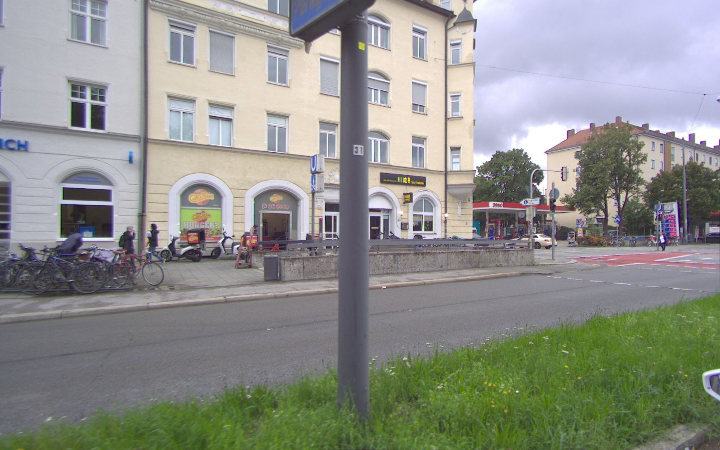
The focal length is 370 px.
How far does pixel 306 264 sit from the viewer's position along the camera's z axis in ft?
37.4

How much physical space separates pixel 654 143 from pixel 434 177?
56.9m

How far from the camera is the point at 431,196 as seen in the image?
24.7 metres

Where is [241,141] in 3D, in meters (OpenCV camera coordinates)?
(-6.10, -4.16, 18.55)

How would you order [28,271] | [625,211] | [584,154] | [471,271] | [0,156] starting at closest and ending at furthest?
[28,271]
[471,271]
[0,156]
[584,154]
[625,211]

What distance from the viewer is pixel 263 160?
19.1 meters

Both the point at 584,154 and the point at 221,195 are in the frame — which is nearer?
the point at 221,195

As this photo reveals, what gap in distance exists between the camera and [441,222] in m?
25.2

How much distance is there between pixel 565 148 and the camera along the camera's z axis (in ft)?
223

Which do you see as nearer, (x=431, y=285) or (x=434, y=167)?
(x=431, y=285)

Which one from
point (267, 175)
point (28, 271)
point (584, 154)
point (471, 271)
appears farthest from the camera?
point (584, 154)

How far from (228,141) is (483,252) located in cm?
1312

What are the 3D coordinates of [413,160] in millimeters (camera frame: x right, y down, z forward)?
(3402, -4367, 24963)

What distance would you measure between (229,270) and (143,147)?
25.6 feet

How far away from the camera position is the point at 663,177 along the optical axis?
49.5 m

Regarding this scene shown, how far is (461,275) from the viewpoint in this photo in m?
12.4

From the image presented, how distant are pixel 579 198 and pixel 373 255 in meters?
39.4

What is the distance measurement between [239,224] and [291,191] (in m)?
3.27

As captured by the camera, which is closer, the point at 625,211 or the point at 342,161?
the point at 342,161

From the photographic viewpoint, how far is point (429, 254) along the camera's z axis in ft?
45.6

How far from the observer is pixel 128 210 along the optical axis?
16127 millimetres

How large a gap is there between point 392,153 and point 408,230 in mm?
4771

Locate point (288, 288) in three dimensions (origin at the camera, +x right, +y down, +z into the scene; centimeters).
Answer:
(-194, 152, 961)
